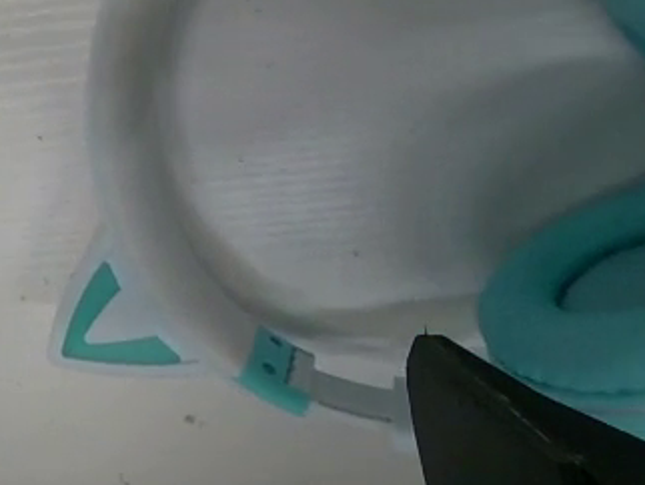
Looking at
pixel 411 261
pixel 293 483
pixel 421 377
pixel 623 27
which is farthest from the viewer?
pixel 293 483

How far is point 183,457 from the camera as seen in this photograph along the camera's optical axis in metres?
0.28

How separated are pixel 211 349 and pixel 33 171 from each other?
76 mm

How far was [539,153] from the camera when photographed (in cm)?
23.7

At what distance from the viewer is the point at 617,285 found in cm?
22.1

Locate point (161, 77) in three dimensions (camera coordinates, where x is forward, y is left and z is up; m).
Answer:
(0.219, 0.046, 0.047)

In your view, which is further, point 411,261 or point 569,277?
point 411,261

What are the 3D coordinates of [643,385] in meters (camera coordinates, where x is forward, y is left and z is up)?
(0.187, -0.072, -0.033)

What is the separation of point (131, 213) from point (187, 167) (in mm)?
24

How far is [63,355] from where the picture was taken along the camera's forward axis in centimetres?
23.1

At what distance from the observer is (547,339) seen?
20.1 centimetres

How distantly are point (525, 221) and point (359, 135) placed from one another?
0.192 ft

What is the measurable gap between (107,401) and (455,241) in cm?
13.1

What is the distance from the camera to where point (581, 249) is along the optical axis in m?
0.23

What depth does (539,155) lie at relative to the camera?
237mm

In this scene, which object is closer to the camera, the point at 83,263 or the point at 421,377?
the point at 421,377

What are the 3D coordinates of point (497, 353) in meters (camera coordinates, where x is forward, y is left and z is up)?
(0.212, -0.045, -0.029)

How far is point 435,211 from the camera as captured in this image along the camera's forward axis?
243 mm

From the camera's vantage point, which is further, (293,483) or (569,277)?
(293,483)

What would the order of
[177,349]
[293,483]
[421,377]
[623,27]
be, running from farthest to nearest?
1. [293,483]
2. [177,349]
3. [623,27]
4. [421,377]

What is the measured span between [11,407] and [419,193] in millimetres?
160

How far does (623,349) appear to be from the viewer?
18.9 centimetres

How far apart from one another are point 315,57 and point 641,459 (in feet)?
0.51
